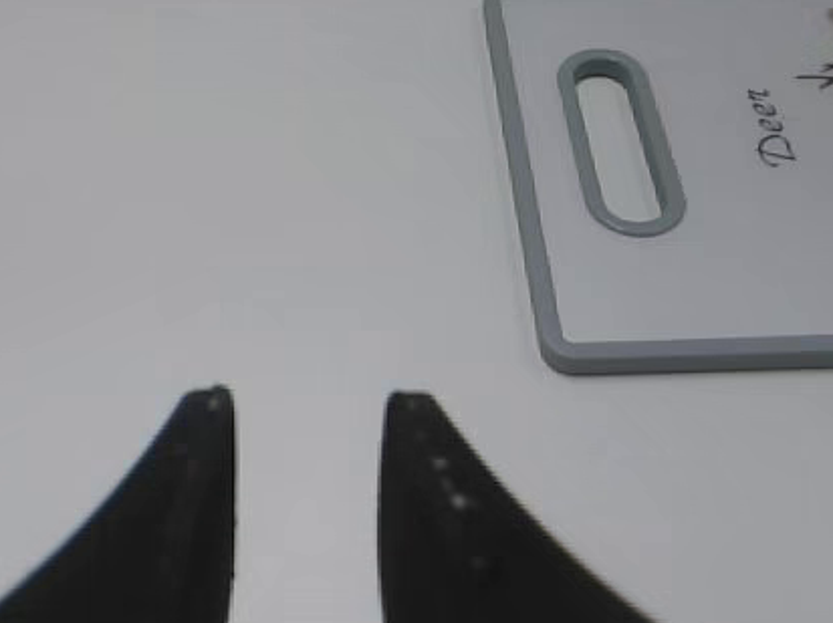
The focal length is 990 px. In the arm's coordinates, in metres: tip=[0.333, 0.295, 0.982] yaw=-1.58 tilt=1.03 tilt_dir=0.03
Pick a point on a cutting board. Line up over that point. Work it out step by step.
Cutting board: at (771, 253)
Spot straight below the gripper: below the image
Offset right in the image ≈ 0.174 m
Offset up in the image ≈ 0.182 m
Image right, in the arm's axes = (cos(yaw), sin(yaw)) = (cos(-1.58), sin(-1.58)) = (-0.009, -1.000)
Image up, in the arm's axes = (-sin(yaw), cos(yaw)) = (1.000, -0.009)
Move = offset right · image right + offset up · image up = 0.174 · (-0.009, -1.000) + 0.182 · (1.000, -0.009) = (0.180, -0.176) m
Target = tip + move = (0.333, 0.295) + (0.180, -0.176) = (0.513, 0.119) m
Distance to move = √(0.180² + (-0.176)²) = 0.252 m
Already lined up (within 0.02 m)? 0.252 ≥ 0.02, so no
